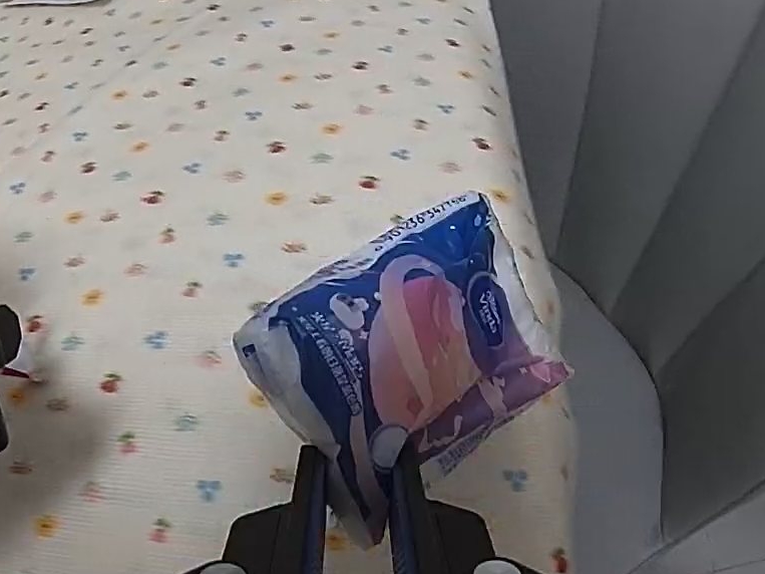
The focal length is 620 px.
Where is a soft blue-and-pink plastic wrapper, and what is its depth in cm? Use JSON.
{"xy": [419, 340], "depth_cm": 12.7}
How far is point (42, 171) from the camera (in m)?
0.27
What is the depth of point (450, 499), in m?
0.17
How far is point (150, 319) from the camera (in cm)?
21.0
